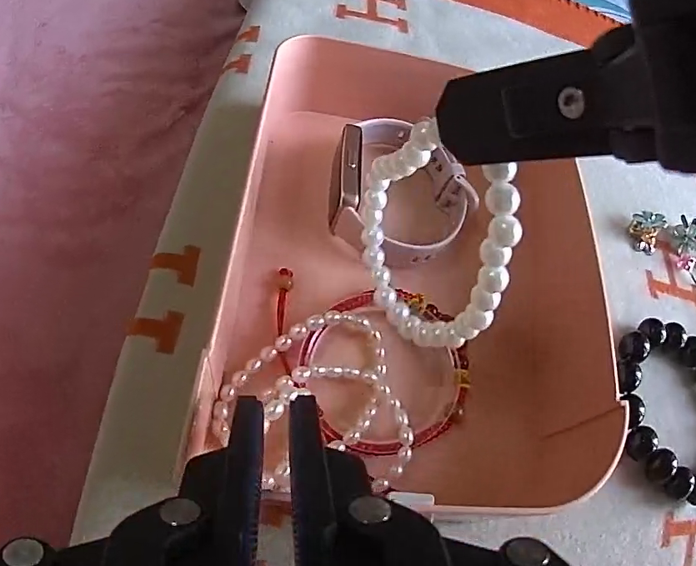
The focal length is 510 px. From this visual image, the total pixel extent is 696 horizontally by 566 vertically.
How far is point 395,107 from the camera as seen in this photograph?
227 millimetres

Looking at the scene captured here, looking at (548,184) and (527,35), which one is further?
(527,35)

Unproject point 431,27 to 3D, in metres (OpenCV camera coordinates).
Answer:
(0.057, -0.161, 0.294)

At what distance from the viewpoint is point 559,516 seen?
0.570 feet

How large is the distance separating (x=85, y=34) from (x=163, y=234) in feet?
1.177

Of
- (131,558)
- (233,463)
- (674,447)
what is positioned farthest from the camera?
(674,447)

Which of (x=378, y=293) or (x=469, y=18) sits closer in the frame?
(x=378, y=293)

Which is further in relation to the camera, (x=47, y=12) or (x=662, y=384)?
(x=47, y=12)

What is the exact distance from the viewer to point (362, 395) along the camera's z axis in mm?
173

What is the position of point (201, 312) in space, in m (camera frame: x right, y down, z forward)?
(-0.053, 0.011, 0.182)

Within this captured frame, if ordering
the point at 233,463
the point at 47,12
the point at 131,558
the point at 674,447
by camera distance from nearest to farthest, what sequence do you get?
the point at 131,558, the point at 233,463, the point at 674,447, the point at 47,12

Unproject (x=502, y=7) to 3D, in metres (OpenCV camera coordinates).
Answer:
(0.121, -0.201, 0.329)

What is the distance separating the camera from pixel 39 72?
1.255ft

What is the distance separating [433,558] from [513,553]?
1.3cm

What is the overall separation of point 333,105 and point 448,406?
0.464ft

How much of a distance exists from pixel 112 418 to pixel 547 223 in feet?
0.619

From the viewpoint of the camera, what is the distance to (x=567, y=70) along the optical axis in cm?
7.2

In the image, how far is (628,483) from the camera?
18.5cm

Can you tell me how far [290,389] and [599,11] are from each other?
430 mm

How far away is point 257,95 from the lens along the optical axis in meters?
0.235

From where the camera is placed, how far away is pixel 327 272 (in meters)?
0.197

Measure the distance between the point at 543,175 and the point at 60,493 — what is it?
0.312 metres

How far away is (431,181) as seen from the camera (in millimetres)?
226
